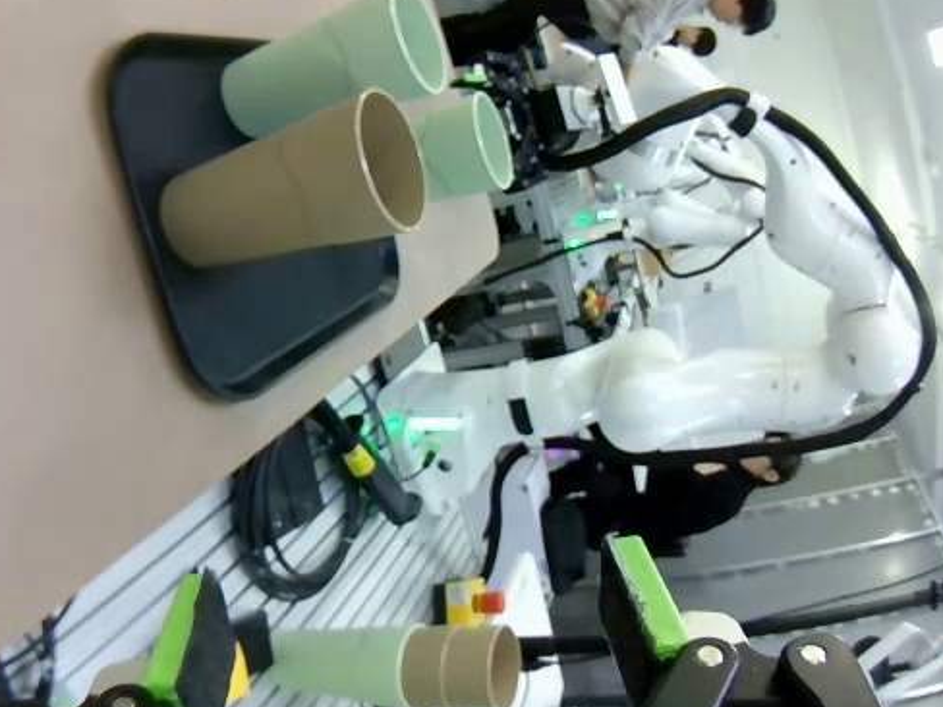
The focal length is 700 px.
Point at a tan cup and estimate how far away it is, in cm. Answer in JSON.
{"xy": [337, 178], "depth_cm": 37.4}
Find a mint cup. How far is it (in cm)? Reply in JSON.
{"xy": [381, 43], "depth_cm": 44.8}
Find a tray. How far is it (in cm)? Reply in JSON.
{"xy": [248, 323], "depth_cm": 50.7}
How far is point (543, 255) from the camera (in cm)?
239.1
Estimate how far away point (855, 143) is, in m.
4.22
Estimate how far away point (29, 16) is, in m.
0.36
